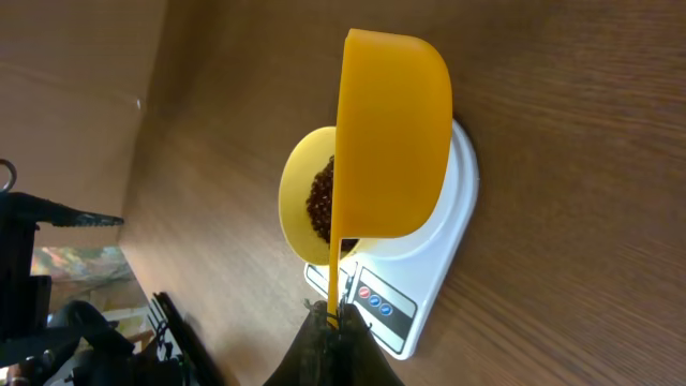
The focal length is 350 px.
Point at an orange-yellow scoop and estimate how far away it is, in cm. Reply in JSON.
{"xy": [393, 123], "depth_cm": 9.1}
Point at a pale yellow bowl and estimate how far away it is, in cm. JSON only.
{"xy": [315, 149], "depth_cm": 32.4}
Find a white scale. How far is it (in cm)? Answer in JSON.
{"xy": [397, 271], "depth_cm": 31.2}
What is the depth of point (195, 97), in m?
0.689
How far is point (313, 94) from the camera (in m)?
0.447
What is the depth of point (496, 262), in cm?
27.7
